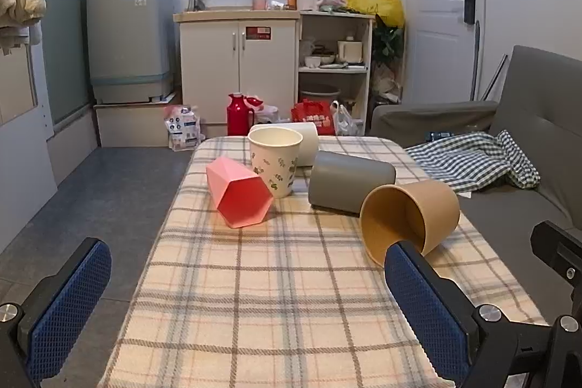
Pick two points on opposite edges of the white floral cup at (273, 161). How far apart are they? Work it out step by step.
Physical span ≈ 6.0 cm
Opposite edges: (251, 156), (296, 166)
Apparent span = sqrt((296 - 251)^2 + (166 - 156)^2) = 46 px
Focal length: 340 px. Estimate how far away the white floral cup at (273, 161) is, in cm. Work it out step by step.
Distance = focal length * physical span / apparent span = 340 * 6.0 / 46 = 44.3 cm
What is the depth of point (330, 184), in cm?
39.0
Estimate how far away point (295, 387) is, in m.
0.191
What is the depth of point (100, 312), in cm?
81.0
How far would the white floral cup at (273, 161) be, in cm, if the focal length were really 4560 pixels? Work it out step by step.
Distance = focal length * physical span / apparent span = 4560 * 6.0 / 46 = 594.8 cm
